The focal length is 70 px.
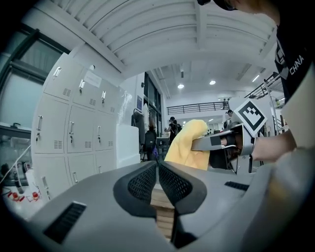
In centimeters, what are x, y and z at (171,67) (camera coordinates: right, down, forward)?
(89.0, -352.4, 389.6)

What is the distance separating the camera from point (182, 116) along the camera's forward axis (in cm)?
617.7

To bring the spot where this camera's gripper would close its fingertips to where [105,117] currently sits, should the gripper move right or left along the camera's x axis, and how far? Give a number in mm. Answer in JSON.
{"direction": "left", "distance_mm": 652}

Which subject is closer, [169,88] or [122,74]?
[122,74]

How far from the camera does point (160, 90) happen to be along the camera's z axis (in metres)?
5.523

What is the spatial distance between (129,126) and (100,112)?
50.0cm

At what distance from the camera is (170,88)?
5.850m

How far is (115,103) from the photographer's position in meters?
0.975

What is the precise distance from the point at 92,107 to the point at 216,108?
292.41 inches

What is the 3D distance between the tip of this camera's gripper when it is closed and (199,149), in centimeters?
10.0

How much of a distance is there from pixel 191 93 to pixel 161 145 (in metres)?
5.584

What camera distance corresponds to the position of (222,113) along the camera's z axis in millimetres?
4919

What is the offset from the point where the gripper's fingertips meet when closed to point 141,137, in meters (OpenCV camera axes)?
(-0.358, 0.226, 1.528)

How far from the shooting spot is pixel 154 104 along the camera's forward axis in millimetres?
4790

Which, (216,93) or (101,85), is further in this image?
(216,93)

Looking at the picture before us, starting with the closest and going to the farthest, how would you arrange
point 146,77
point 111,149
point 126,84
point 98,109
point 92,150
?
point 92,150
point 98,109
point 111,149
point 126,84
point 146,77

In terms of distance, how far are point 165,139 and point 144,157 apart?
1024 millimetres

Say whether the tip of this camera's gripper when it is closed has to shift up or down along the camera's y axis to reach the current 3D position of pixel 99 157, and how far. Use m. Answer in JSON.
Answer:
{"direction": "down", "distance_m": 0.320}

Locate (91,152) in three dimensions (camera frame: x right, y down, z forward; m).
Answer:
(-0.690, 0.294, 0.611)

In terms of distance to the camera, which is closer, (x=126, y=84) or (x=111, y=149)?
(x=111, y=149)

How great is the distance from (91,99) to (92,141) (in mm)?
463

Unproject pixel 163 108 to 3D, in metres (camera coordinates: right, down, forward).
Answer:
(0.484, -1.253, 5.853)

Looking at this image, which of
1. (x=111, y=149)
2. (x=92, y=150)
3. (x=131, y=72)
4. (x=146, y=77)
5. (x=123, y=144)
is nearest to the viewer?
(x=92, y=150)

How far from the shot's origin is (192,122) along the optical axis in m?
0.157

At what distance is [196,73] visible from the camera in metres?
3.979

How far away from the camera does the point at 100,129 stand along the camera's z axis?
0.741 meters

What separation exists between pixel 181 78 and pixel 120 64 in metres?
4.498
